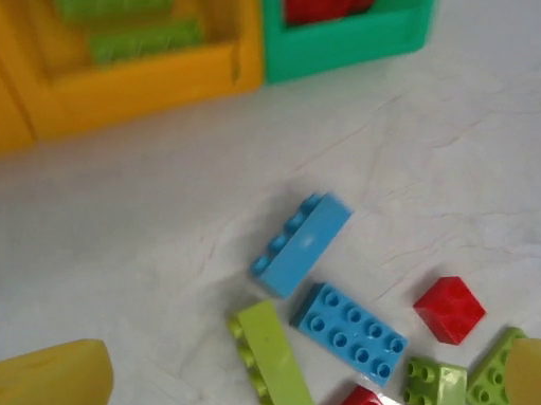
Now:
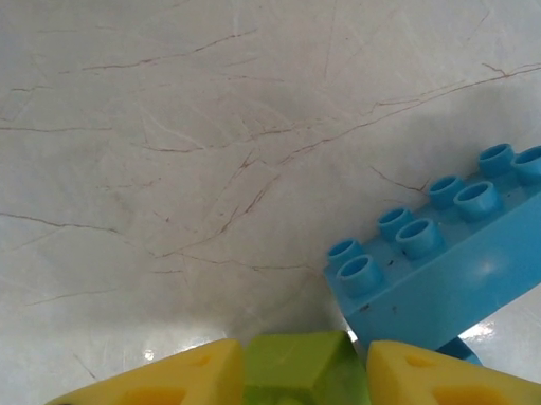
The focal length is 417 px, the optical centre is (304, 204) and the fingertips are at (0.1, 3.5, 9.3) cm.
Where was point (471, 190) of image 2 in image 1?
[295, 215]
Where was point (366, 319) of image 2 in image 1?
[271, 274]
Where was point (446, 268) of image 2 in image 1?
[291, 247]
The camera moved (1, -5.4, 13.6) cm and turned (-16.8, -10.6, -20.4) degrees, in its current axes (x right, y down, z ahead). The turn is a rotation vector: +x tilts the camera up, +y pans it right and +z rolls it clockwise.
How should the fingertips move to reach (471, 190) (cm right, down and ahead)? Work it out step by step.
Match in image 1: (295, 215)
Lens distortion: small
Corrected for the turn = (295, 215) rotated by (16.8, 10.6, 20.4) degrees = (392, 102)
Disparity in y = 102 - 190 = -88 px
Pixels from centre = 102 - 204 = -102 px
Depth = (focal length · move down - pixels from centre · move ahead) / disparity = (417 · (-5.4) - (-102) · 13.6) / (-88) = (-2251.8 - (-1387.2)) / (-88) = -864.6 / (-88) = 9.8 cm
Right of the camera = (x - centre x) · depth / focal length = (471 - 304) · 9.8 / 417 = 3.9 cm
Down from the camera = (y - centre y) · depth / focal length = (190 - 204) · 9.8 / 417 = -0.3 cm
Offset = (right, down, depth) - fingertips = (3.9, -0.3, 9.8) - (0.1, 3.5, 9.3) = (3.8, -3.8, 0.5) cm
Between the fingers? no
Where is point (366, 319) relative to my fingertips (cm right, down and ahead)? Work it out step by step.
Match in image 1: (271, 274)
Lens distortion: small
Corrected for the turn = (271, 274) rotated by (16.8, 10.6, 20.4) degrees = (347, 151)
Disparity in y = 151 - 319 = -168 px
Pixels from centre = 151 - 204 = -53 px
Depth = (focal length · move down - pixels from centre · move ahead) / disparity = (417 · (-5.4) - (-53) · 13.6) / (-168) = (-2251.8 - (-720.8)) / (-168) = -1531 / (-168) = 9.1 cm
Right of the camera = (x - centre x) · depth / focal length = (366 - 304) · 9.1 / 417 = 1.4 cm
Down from the camera = (y - centre y) · depth / focal length = (319 - 204) · 9.1 / 417 = 2.5 cm
Offset = (right, down, depth) - fingertips = (1.4, 2.5, 9.1) - (0.1, 3.5, 9.3) = (1.3, -1.0, -0.2) cm
Between the fingers? yes
